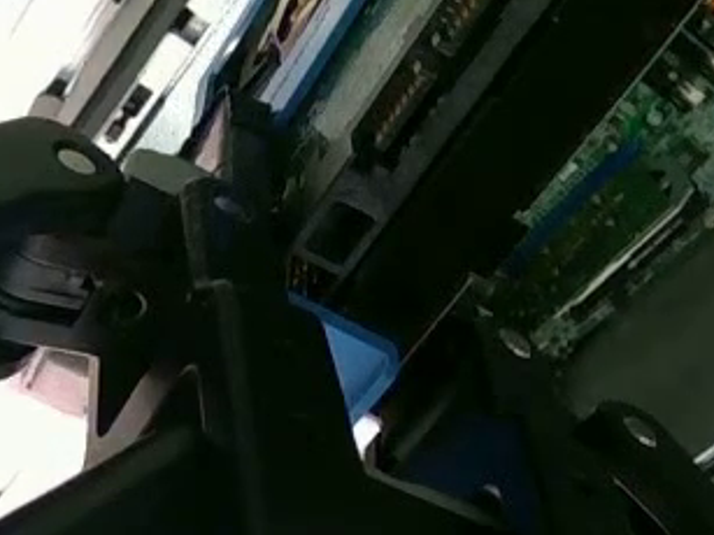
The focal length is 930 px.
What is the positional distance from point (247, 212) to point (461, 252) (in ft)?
0.097

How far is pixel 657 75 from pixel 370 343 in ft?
1.414

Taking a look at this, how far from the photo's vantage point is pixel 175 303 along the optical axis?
0.385ft

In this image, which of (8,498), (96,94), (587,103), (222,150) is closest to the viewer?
(587,103)

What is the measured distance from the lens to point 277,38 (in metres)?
0.175

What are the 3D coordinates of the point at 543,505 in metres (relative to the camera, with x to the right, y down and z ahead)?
(0.019, 0.024, 0.097)

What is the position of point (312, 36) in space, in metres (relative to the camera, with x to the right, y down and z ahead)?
(-0.007, -0.038, 0.152)

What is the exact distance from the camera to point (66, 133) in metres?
0.114

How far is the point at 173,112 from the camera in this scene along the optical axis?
1.151 ft

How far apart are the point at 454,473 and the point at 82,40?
0.442 metres

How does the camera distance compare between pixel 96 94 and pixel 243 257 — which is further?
pixel 96 94

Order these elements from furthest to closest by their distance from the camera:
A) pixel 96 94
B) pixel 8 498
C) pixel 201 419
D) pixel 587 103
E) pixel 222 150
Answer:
1. pixel 8 498
2. pixel 96 94
3. pixel 222 150
4. pixel 587 103
5. pixel 201 419

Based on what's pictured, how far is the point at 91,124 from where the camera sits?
1.116 ft

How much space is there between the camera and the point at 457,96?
11.9 cm

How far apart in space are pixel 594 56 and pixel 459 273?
33 mm

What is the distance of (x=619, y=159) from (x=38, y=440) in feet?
1.451

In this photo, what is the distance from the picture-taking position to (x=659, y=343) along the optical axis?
551 mm

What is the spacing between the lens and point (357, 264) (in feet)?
0.418

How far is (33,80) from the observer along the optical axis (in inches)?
19.94

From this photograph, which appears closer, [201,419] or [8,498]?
[201,419]

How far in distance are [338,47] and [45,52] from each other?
40.3cm

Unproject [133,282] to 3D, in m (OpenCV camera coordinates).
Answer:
(-0.028, 0.002, 0.114)

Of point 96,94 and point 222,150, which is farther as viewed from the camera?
point 96,94
